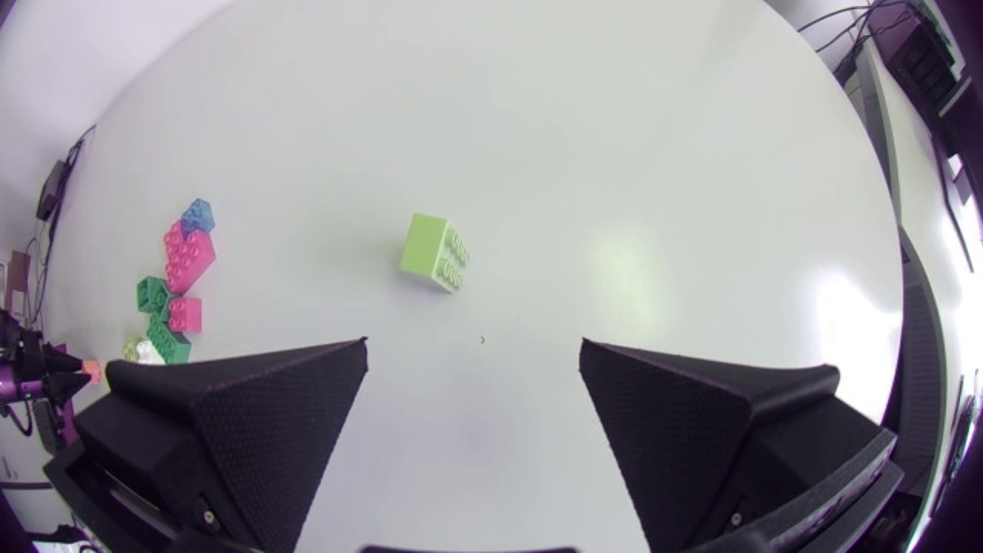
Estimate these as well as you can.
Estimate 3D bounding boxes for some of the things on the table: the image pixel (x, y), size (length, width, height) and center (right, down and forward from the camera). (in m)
light green toy brick: [433, 252], [0.031, 0.025, 0.063], [-0.029, -0.009, 0.203] m

